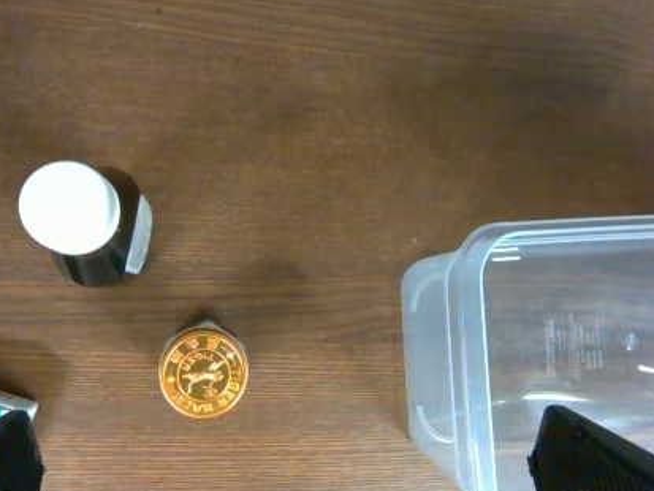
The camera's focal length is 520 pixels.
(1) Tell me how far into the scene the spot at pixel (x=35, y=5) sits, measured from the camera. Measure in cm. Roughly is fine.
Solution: 27 cm.
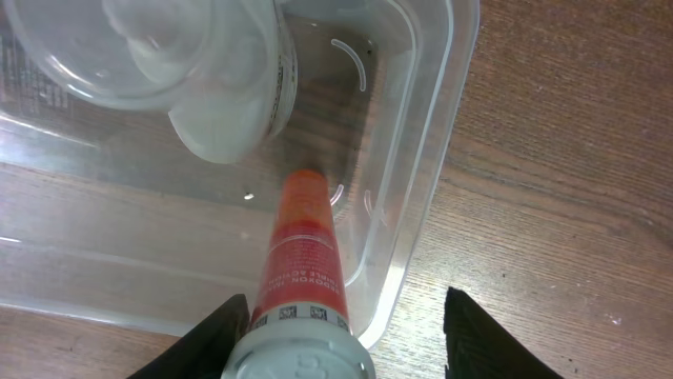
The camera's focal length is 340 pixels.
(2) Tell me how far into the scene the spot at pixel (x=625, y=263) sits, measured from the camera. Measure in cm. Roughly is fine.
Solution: 22 cm.
